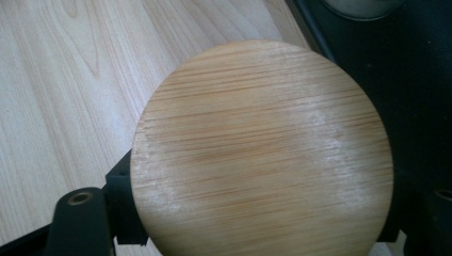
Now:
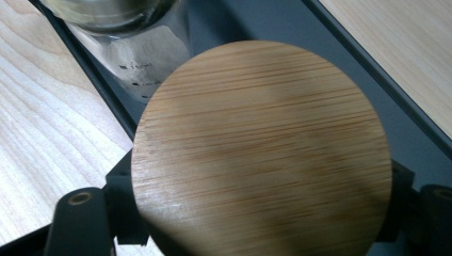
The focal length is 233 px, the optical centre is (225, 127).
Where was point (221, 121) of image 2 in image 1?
moved
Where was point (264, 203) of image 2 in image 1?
moved
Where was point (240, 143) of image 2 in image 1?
moved
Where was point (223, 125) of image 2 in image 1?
moved
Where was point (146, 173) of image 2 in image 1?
moved
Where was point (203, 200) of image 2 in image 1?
moved
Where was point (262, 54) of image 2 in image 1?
moved
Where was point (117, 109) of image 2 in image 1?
[308, 12]
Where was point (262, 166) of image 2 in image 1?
moved
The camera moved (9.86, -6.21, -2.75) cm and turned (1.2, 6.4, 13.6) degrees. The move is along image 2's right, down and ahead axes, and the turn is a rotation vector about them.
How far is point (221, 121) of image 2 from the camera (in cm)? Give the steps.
Match in image 1: it moved, so can't triangulate
Depth by eye ≈ 5.5 cm
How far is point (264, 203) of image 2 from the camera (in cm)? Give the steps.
Match in image 1: it moved, so can't triangulate
Depth by eye ≈ 5.3 cm
